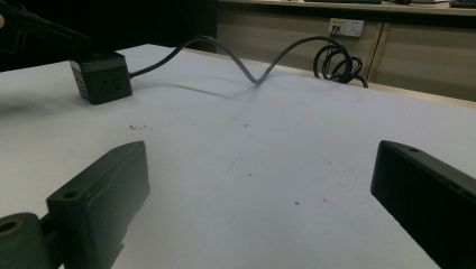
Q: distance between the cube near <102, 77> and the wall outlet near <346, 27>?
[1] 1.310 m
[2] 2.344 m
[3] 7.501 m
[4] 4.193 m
[1] 1.310 m
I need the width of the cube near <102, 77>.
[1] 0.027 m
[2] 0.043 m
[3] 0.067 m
[3] 0.067 m
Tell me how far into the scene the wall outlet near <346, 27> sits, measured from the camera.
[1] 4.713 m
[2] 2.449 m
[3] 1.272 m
[3] 1.272 m
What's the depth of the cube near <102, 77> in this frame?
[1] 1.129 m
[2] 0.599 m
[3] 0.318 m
[3] 0.318 m
